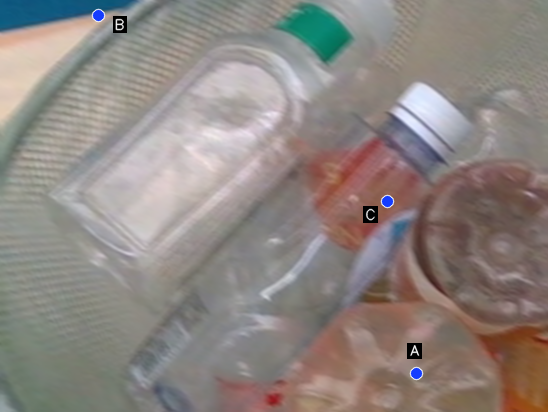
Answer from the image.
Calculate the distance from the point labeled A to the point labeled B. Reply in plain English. Around 20.2 inches, point to point.
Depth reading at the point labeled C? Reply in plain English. Around 11.2 inches.
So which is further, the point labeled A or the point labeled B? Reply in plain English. The point labeled B, it's more distant.
